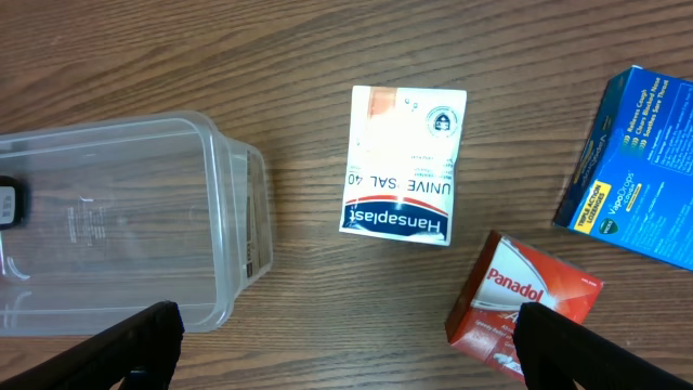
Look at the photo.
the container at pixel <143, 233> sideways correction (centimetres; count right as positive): -18.9
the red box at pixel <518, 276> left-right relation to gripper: right
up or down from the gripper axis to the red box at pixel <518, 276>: down
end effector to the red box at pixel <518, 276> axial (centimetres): 12.3
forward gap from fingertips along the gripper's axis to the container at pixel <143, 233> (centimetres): 21.0
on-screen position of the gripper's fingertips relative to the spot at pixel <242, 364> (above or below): above
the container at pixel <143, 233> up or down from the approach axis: down
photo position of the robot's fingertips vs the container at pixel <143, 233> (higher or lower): lower
